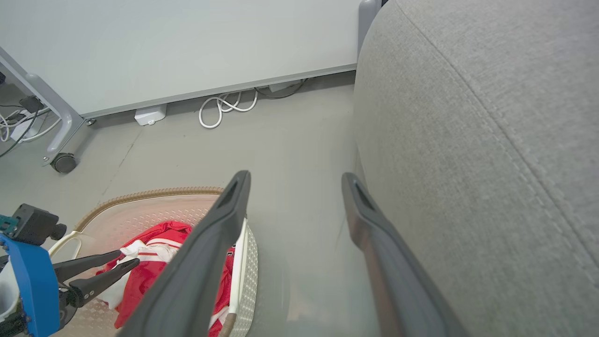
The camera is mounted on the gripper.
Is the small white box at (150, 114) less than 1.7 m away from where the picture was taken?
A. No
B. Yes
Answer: B. Yes
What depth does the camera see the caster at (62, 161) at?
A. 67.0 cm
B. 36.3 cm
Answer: A. 67.0 cm
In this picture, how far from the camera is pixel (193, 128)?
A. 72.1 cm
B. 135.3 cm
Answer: A. 72.1 cm
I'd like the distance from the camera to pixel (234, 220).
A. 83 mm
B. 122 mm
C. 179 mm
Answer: A. 83 mm
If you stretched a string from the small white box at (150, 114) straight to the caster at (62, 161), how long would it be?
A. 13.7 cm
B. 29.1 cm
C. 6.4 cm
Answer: B. 29.1 cm
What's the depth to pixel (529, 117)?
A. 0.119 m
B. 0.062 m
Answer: A. 0.119 m
